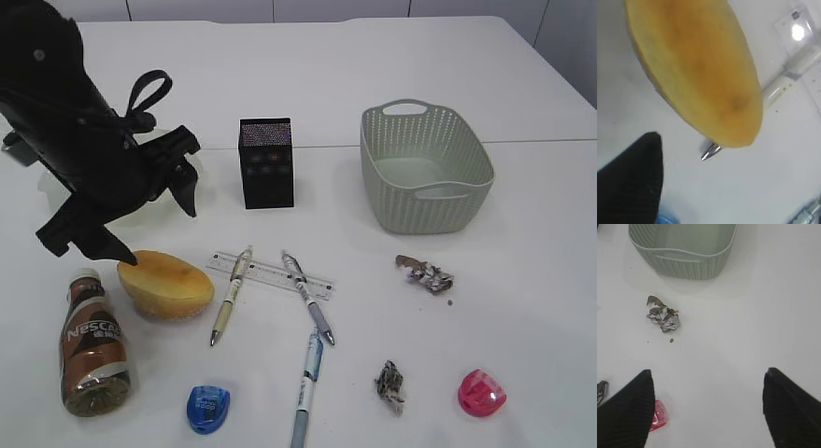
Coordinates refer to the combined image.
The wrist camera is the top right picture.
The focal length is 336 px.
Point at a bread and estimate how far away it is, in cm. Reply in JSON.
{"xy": [691, 47], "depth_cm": 16.8}
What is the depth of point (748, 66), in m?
0.188
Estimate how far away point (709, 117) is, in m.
0.181
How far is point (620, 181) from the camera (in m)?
0.085
